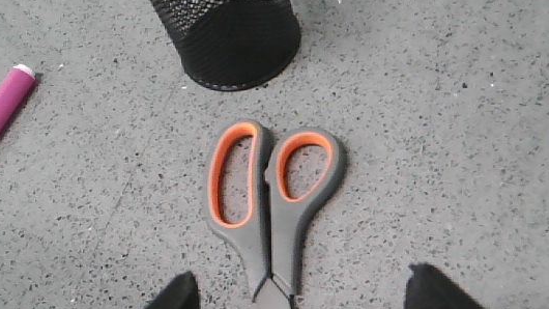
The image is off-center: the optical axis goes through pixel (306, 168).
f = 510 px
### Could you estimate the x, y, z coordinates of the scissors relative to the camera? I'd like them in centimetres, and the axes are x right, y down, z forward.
(-2.0, 3.5, 25.5)

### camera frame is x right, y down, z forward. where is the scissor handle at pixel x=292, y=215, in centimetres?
(-0.7, 2.4, 25.7)

